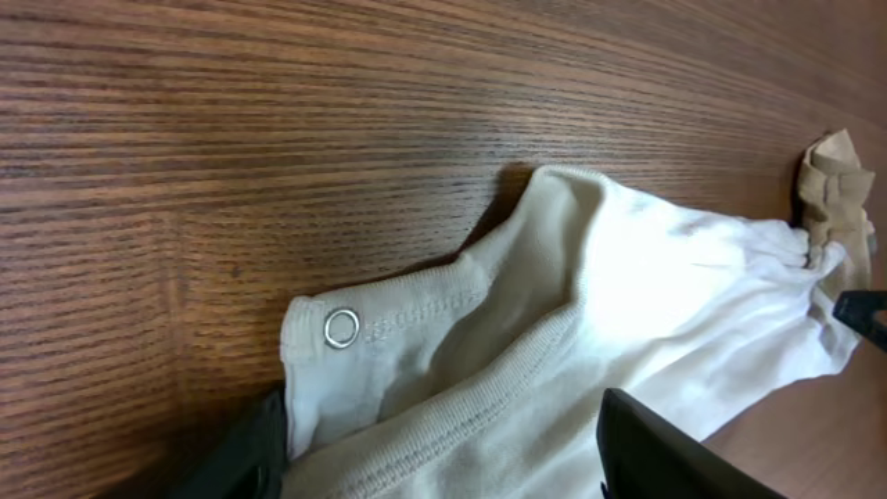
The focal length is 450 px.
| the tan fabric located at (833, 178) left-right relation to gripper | right |
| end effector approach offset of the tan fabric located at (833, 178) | 17.6 cm |
